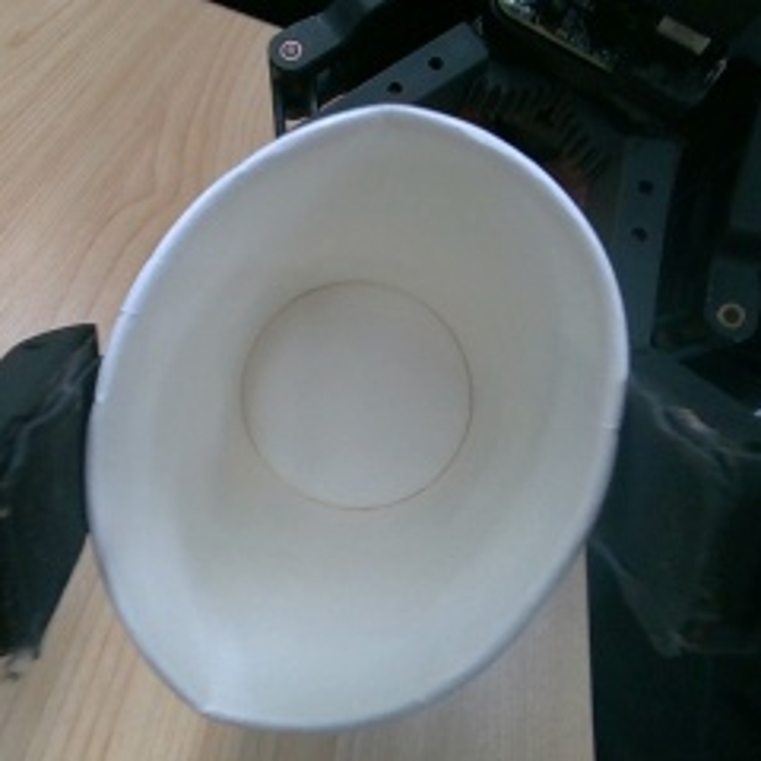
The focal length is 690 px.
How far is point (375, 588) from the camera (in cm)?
9.9
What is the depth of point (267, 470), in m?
0.115
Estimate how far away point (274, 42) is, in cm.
14.8
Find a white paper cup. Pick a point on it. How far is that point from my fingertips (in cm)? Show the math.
Where the fingertips would meet: pixel (344, 426), depth ≈ 11.4 cm
White paper cup: pixel (356, 407), depth ≈ 11.5 cm
Ahead = object depth - fingertip depth = 11.5 - 11.4 = 0.1 cm
Right of the fingertips ≈ 0.2 cm
Down from the fingertips ≈ -0.3 cm
Total distance = sqrt(ahead^2 + right^2 + down^2) = sqrt(0.1^2 + 0.2^2 + (-0.3)^2) = 0.4 cm
